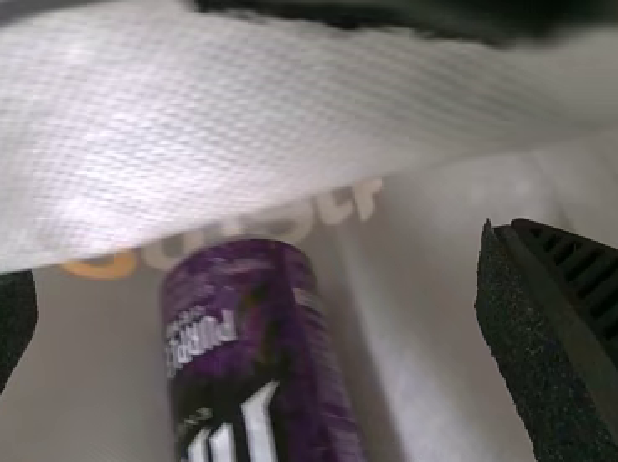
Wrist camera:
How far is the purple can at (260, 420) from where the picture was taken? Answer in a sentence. It's about 18.1 centimeters away.
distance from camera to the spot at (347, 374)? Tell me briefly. Approximately 21.9 centimeters.
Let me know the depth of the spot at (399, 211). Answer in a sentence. That's 23.8 centimeters.
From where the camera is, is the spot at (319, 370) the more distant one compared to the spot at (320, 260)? no
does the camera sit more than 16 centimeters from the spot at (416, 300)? yes
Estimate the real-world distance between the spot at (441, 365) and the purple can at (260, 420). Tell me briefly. Around 5.8 centimeters, point to point.
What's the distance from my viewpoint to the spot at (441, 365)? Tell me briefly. Around 20.2 centimeters.
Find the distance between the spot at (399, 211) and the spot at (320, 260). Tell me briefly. Best guess: 3.3 centimeters.
